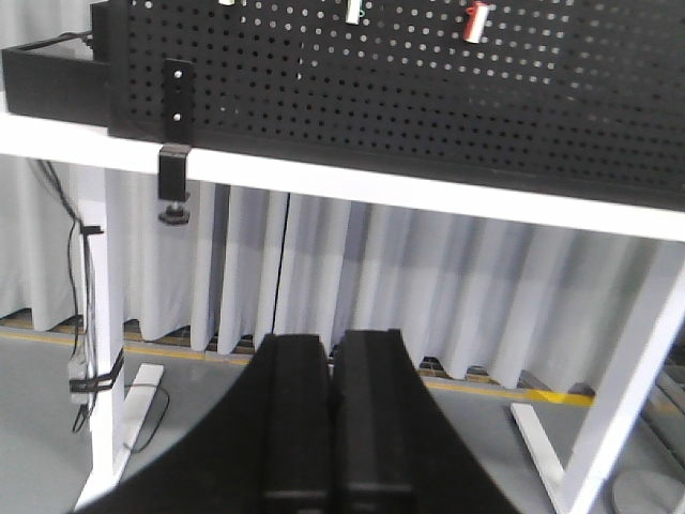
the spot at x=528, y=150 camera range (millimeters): 620
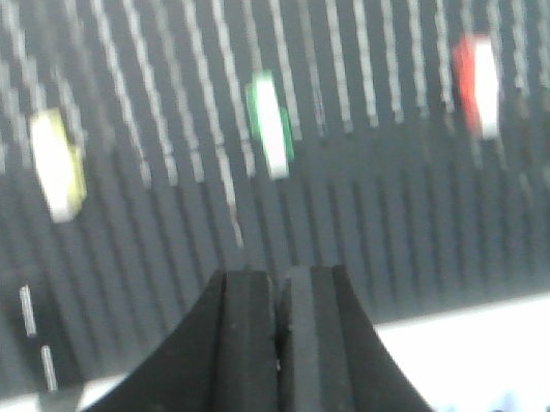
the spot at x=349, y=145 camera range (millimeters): 322
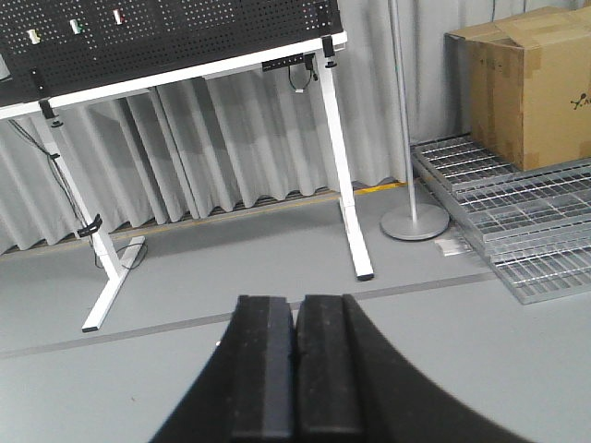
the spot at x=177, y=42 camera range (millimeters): 1358
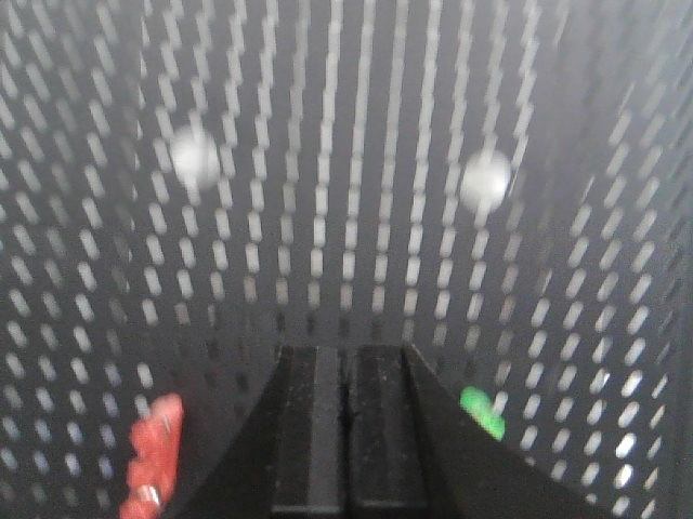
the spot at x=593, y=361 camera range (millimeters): 265
